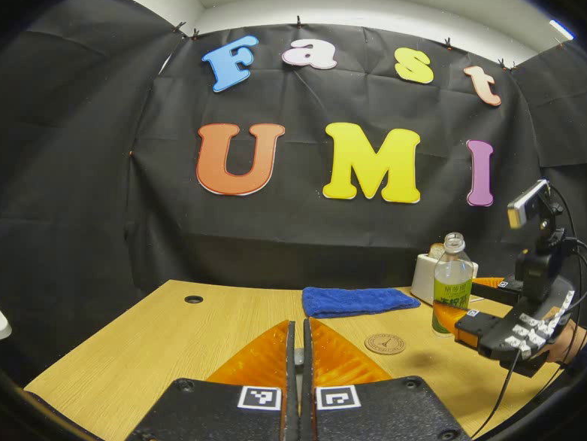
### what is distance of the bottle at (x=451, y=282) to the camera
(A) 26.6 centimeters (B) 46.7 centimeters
A

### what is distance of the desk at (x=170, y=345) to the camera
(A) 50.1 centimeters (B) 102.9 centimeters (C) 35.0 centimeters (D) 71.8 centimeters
C

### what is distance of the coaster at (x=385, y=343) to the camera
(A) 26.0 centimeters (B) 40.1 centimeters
B

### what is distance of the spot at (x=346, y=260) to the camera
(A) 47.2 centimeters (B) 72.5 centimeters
B

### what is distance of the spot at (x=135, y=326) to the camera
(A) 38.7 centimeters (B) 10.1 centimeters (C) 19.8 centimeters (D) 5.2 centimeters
A

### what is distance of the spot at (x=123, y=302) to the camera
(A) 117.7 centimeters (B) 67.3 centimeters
B

